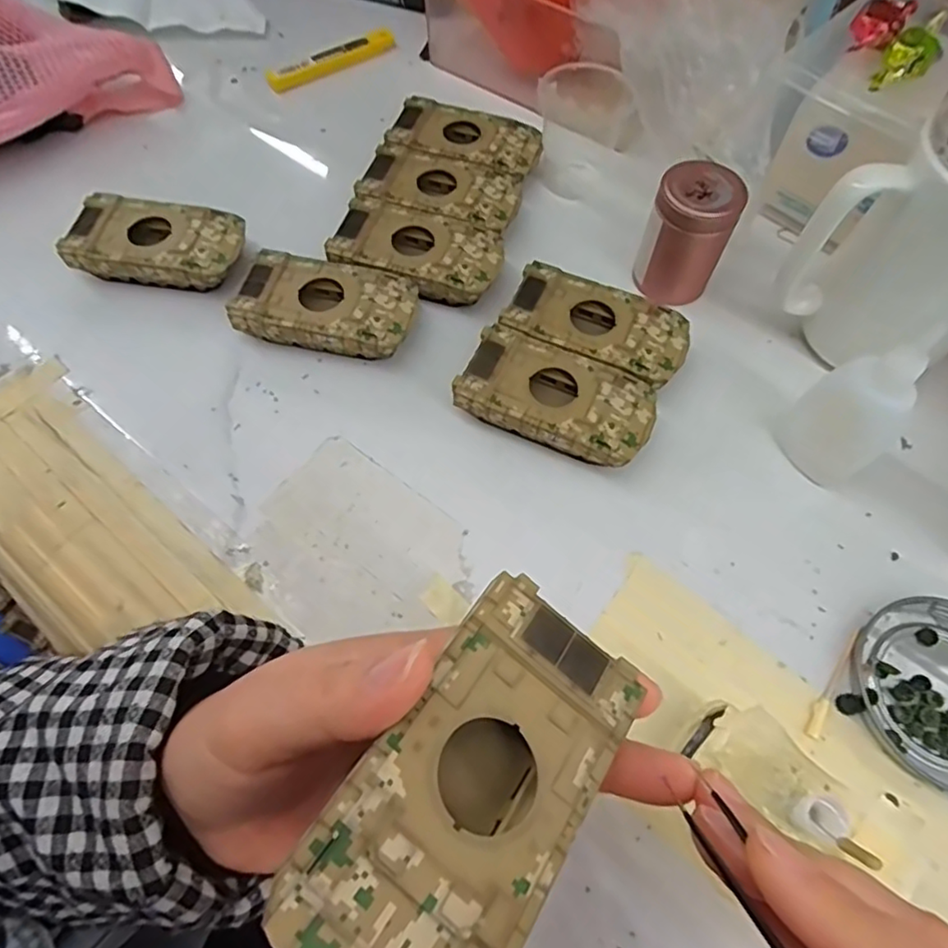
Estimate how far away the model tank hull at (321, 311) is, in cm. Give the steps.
Edge pixels: (238, 291), (411, 323)
True size: about 9.9 cm
Apparent size = sqrt((411 - 238)^2 + (323 - 291)^2) = 176 px
Focal length: about 610 px
Distance = focal length * true size / apparent size = 610 * 9.9 / 176 = 34.3 cm
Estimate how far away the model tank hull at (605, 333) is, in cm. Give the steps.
Edge pixels: (519, 287), (685, 359)
True size: about 10.0 cm
Apparent size = sqrt((685 - 519)^2 + (359 - 287)^2) = 181 px
Distance = focal length * true size / apparent size = 610 * 10.0 / 181 = 33.7 cm
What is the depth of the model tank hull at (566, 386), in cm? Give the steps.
Edge pixels: (468, 363), (650, 435)
True size: about 10.2 cm
Apparent size = sqrt((650 - 468)^2 + (435 - 363)^2) = 196 px
Distance = focal length * true size / apparent size = 610 * 10.2 / 196 = 31.7 cm
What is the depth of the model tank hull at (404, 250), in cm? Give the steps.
Edge pixels: (341, 222), (495, 279)
True size: about 9.7 cm
Apparent size = sqrt((495 - 341)^2 + (279 - 222)^2) = 164 px
Distance = focal length * true size / apparent size = 610 * 9.7 / 164 = 36.1 cm
